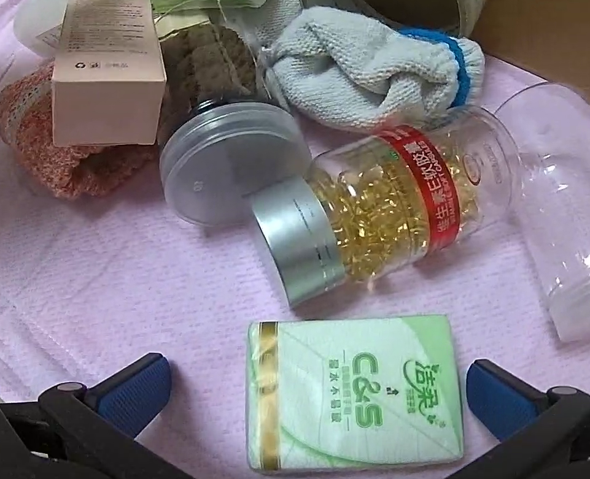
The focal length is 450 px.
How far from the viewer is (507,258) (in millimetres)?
166

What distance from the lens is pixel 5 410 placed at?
7.7 centimetres

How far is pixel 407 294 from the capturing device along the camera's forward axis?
0.530 feet

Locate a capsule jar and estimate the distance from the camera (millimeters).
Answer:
(385,210), 133 millimeters

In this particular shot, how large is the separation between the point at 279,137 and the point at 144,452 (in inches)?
4.05

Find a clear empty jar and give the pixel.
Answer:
[587,210]

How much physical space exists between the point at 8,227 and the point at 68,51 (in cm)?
9.1

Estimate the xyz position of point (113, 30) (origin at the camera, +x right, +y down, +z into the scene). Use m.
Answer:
(-0.069, -0.079, 0.151)

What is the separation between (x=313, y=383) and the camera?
0.420ft

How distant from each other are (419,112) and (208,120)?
74 millimetres

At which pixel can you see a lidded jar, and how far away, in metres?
[228,142], 0.137 metres

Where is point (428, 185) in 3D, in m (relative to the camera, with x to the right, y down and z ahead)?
(0.040, -0.016, 0.133)

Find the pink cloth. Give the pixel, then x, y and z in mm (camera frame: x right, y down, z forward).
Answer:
(90,277), at (-81, 14, 168)

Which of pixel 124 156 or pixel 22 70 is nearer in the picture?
pixel 124 156

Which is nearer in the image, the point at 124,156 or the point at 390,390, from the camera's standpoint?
the point at 390,390

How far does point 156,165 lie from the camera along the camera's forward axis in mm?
192

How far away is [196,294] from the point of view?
6.45 inches

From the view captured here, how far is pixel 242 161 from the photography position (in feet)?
0.475

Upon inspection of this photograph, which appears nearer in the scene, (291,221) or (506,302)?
(291,221)

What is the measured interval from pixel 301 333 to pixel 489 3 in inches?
7.48

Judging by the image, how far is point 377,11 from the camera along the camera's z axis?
9.27 inches

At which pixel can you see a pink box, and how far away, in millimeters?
(108, 68), 135 millimeters
